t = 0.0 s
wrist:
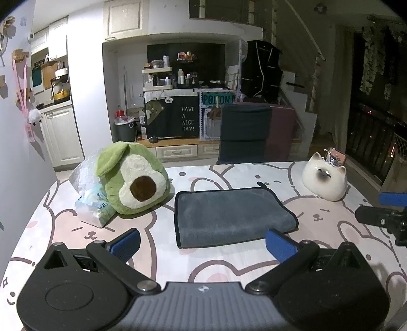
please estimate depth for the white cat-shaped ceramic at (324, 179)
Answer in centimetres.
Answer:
52 centimeters.
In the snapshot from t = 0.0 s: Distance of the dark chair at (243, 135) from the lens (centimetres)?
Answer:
130 centimeters.
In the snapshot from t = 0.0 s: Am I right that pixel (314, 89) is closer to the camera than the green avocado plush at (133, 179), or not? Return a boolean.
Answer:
False
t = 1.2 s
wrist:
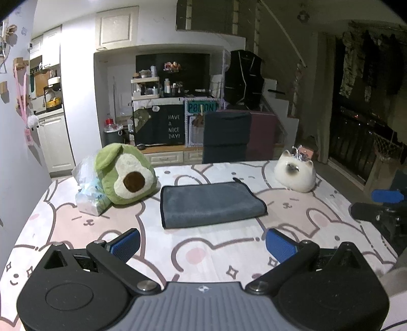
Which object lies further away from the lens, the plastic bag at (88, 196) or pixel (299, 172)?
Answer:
Pixel (299, 172).
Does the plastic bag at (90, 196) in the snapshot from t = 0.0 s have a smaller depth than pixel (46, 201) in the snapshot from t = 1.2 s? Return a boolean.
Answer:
True
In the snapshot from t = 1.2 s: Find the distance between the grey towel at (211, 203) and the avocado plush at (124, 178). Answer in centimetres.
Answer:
27 centimeters.
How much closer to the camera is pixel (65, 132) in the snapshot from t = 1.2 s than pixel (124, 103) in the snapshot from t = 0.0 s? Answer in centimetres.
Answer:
33 centimeters.
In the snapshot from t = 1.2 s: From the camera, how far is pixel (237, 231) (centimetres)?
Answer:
49 centimeters.
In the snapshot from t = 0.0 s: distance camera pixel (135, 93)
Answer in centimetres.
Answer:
215 centimeters.
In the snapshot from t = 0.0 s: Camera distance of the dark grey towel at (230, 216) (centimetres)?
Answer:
47 centimeters.
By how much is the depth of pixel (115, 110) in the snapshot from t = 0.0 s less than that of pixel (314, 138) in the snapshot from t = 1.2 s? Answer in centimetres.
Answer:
81 centimeters.
